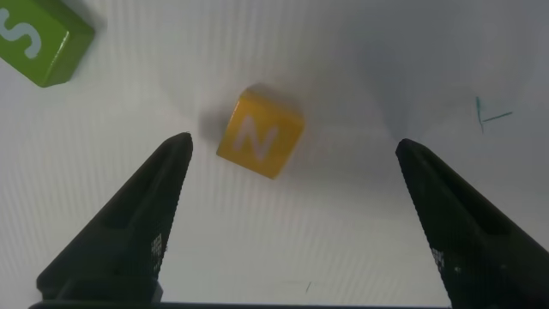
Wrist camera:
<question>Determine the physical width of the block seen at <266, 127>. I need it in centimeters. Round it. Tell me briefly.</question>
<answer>About 3 centimetres across.</answer>
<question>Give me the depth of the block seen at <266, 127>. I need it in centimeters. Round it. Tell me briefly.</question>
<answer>Roughly 11 centimetres from the viewpoint.</answer>
